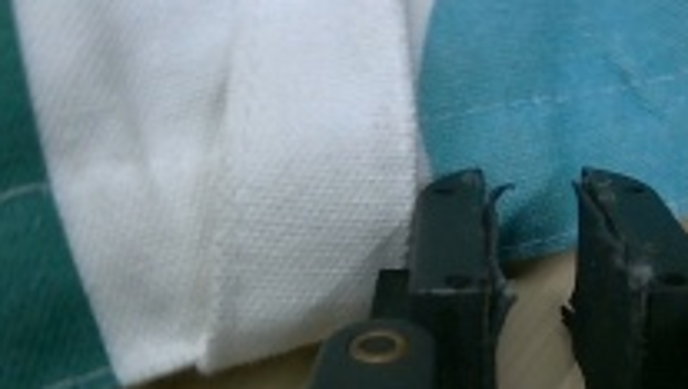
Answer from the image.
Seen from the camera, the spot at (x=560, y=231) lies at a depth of 10.7 cm.
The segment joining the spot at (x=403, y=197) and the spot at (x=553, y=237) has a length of 2.7 cm.
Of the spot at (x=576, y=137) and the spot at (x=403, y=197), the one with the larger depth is the spot at (x=576, y=137).
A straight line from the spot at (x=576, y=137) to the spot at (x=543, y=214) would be 1.7 cm long.
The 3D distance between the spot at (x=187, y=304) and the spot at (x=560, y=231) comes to 5.4 cm.
